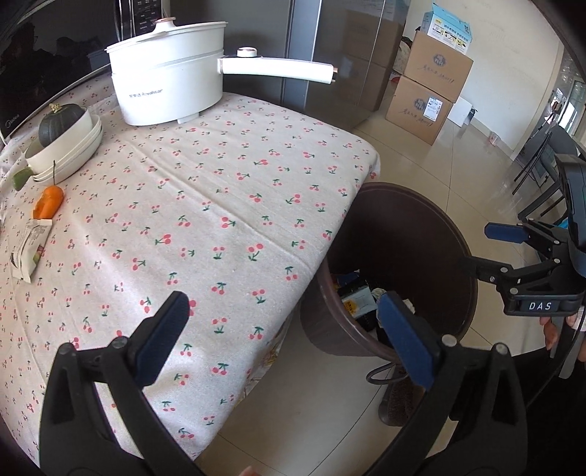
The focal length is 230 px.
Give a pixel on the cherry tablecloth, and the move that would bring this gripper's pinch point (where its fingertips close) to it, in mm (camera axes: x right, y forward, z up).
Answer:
(219,183), offset (-73, 119, 89)

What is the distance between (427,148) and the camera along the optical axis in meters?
0.987

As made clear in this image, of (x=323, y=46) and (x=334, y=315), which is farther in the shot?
(x=323, y=46)

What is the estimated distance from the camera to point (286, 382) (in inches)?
15.34

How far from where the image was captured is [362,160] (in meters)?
0.297

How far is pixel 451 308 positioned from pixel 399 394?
9.43 inches

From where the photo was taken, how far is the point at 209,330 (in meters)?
0.154

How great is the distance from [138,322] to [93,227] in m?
0.137

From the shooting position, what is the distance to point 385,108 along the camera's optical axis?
115.4 centimetres

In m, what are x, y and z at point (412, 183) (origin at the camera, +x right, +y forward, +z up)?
(0.519, 0.781, 0.189)

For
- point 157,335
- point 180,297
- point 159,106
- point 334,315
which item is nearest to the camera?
point 157,335

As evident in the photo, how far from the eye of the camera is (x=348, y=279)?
1.594ft

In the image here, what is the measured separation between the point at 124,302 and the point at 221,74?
39.0 cm

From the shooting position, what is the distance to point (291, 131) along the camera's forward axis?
33.1cm

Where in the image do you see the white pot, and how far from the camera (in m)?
[168, 70], 0.245 m

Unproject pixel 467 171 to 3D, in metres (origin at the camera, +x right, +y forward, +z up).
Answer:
(1.094, 0.965, 0.353)

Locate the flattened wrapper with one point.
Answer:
(30, 249)

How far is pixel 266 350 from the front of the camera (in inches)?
7.00

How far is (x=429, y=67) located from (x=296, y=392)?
1.433 m

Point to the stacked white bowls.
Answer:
(65, 147)

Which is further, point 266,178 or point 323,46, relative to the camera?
point 323,46
